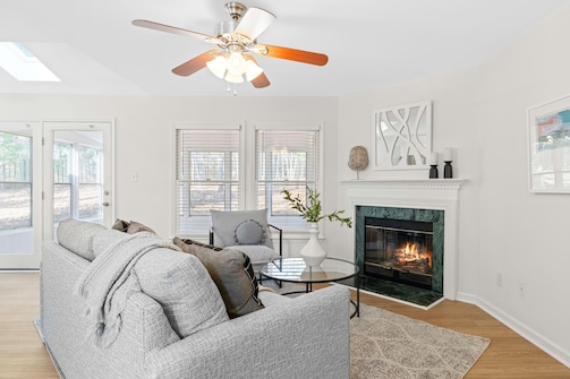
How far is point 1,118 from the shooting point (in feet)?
15.0

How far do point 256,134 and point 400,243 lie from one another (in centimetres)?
228

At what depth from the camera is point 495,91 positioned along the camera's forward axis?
112 inches

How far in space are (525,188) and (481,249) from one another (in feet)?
2.66

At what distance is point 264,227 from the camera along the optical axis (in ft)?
13.0

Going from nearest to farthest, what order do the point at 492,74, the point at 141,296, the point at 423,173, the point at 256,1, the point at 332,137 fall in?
1. the point at 141,296
2. the point at 256,1
3. the point at 492,74
4. the point at 423,173
5. the point at 332,137

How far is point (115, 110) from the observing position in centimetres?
456

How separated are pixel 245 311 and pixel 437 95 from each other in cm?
306

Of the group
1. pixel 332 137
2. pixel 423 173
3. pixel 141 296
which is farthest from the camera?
pixel 332 137

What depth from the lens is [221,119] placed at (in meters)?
4.49

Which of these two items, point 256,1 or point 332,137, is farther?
point 332,137

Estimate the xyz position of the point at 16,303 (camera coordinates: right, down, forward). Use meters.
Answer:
(-2.50, 1.07, 3.35)

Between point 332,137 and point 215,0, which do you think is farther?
point 332,137

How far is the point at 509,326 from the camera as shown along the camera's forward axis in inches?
102

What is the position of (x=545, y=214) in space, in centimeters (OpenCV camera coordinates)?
(186, 18, 228)

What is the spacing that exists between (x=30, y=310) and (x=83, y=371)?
2051 millimetres

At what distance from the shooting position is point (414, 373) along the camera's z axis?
77.4 inches

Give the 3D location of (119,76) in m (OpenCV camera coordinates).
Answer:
(-1.87, -1.29, 4.03)

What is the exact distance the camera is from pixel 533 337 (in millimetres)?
2329

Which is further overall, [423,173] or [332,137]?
[332,137]

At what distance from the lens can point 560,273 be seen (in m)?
2.14

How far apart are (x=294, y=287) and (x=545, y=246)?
2.31 m

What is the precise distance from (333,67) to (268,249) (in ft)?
6.50
